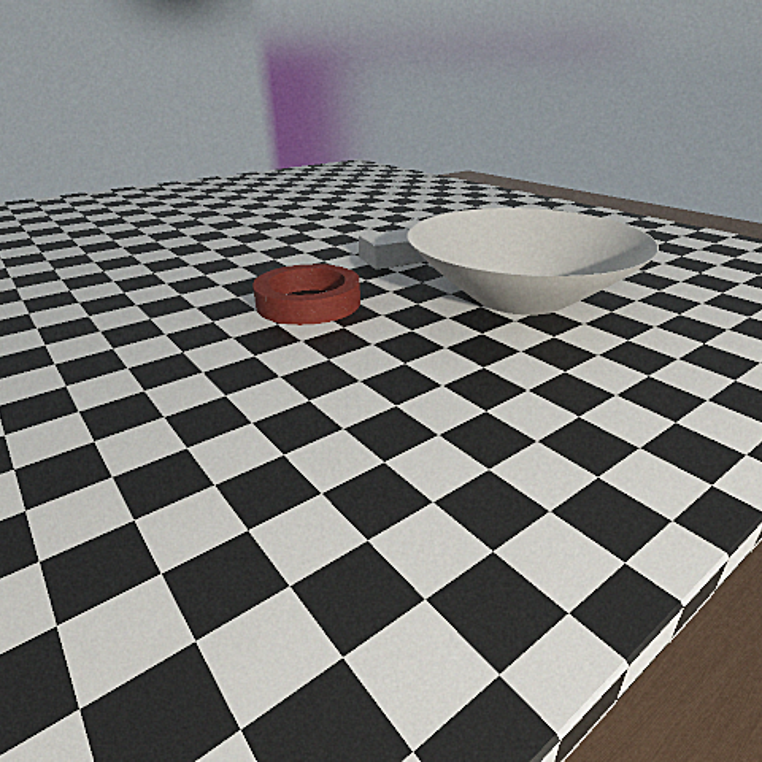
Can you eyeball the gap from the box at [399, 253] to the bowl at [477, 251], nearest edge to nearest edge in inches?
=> 1.8
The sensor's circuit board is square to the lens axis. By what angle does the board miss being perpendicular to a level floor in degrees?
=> 30
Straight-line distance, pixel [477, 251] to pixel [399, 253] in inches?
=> 3.6
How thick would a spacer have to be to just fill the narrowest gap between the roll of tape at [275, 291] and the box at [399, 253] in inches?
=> 2.7
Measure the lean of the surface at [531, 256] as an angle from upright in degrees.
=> 51
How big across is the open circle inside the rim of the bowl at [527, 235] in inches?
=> 9.1
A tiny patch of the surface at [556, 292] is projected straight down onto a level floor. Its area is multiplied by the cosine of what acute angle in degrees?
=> 42
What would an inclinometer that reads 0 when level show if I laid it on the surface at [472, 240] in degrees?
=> 42
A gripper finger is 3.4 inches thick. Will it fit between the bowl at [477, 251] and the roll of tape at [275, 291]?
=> No.
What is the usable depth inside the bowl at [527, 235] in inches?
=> 2.3
